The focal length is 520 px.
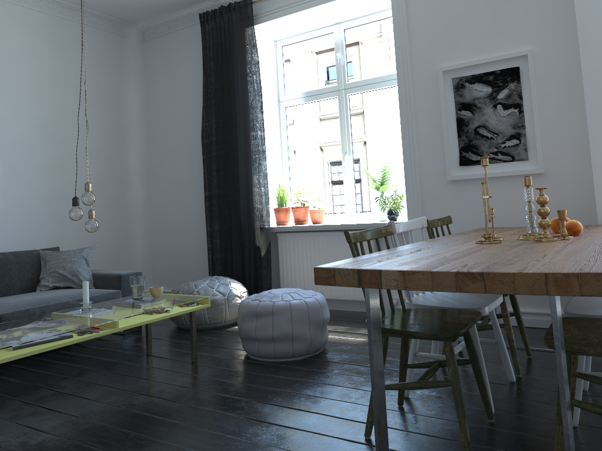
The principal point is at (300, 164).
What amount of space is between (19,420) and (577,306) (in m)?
2.61

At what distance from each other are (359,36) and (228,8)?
133cm

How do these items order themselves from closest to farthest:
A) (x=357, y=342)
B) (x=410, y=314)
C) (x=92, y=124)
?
(x=410, y=314) < (x=357, y=342) < (x=92, y=124)

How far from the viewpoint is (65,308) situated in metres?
3.71

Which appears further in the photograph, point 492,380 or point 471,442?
point 492,380

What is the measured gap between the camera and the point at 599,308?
7.07 feet

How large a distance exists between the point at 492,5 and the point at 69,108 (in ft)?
13.2

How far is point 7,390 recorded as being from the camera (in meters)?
2.92

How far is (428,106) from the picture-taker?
163 inches

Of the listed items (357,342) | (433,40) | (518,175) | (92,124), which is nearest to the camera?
(357,342)

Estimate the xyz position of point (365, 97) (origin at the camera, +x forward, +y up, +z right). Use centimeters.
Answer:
(498, 64, 63)

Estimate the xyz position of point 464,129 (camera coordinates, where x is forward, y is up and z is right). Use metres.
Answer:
(3.96, 0.26, 1.25)

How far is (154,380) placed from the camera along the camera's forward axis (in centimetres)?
295

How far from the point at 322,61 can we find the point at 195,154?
5.45 feet

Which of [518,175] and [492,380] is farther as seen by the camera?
[518,175]

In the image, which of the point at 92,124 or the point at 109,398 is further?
the point at 92,124

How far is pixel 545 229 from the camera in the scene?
236cm

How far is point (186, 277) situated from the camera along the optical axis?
5.54m

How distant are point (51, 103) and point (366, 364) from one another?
12.8 feet

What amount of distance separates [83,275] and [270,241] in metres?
1.62

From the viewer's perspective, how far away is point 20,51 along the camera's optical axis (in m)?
4.84

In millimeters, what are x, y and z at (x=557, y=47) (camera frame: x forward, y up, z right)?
(3626, 818, 1798)

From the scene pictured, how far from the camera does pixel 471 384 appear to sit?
8.47 feet
